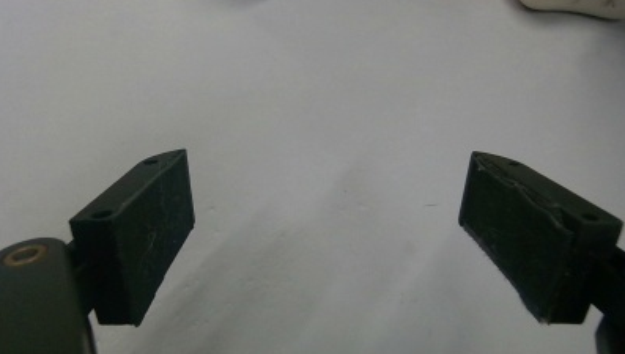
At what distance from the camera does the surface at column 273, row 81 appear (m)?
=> about 0.177 metres
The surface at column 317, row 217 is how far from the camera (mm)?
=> about 143 millimetres
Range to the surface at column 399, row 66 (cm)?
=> about 19.6 centimetres
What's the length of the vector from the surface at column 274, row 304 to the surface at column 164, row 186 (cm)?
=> about 6.2 centimetres
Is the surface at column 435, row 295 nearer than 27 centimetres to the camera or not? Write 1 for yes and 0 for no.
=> 1
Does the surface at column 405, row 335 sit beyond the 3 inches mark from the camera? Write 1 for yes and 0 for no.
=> 1
